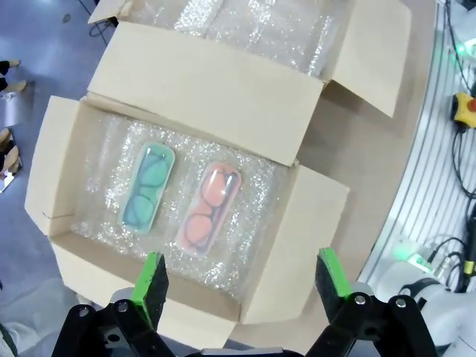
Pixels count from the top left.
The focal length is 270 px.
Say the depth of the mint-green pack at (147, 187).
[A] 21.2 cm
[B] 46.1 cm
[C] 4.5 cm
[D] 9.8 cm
B

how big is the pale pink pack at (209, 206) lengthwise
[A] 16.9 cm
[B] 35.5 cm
A

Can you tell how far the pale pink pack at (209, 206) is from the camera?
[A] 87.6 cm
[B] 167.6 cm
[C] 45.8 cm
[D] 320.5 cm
C

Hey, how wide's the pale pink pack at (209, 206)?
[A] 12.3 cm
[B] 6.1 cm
B

